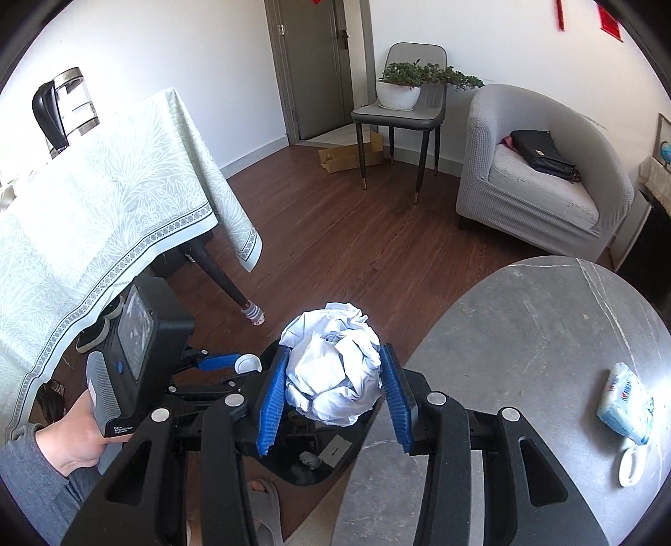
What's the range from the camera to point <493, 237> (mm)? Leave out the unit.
993
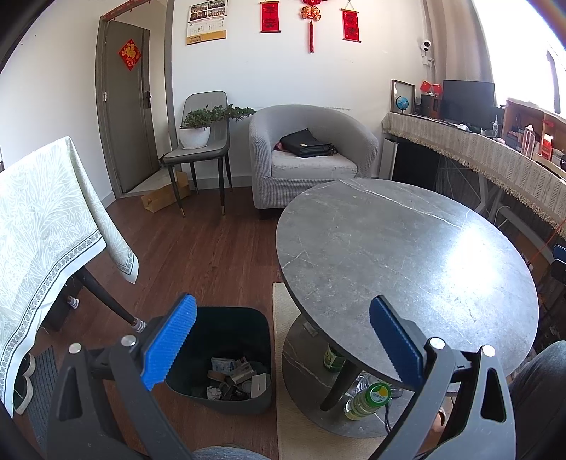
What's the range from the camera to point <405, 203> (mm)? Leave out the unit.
379
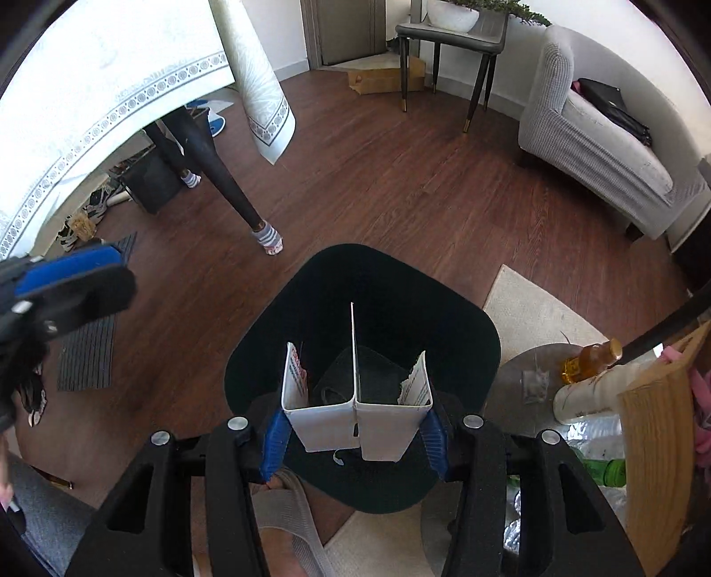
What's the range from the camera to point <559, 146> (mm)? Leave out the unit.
583
